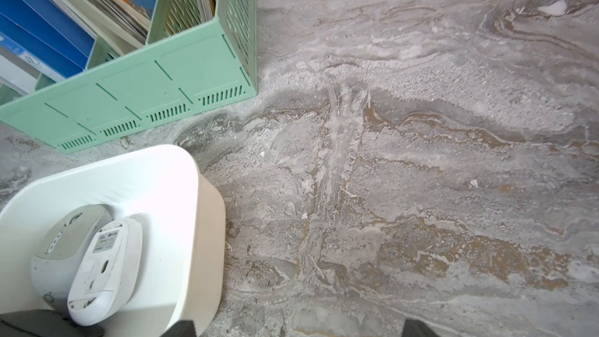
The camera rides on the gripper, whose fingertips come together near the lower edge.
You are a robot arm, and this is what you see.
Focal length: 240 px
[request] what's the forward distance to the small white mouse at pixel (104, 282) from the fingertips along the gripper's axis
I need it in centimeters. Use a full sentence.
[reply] The forward offset of the small white mouse at pixel (104, 282) from the gripper's fingertips along the gripper's axis is 10 cm.
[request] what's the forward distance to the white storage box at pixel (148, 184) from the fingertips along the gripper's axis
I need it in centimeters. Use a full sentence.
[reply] The forward offset of the white storage box at pixel (148, 184) from the gripper's fingertips along the gripper's axis is 18 cm.
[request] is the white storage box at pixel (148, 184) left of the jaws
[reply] yes
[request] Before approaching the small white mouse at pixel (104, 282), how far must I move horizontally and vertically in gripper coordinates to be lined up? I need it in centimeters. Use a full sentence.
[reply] To line the gripper up with the small white mouse at pixel (104, 282) in its own frame, it should move 18 cm to the left and 7 cm down.
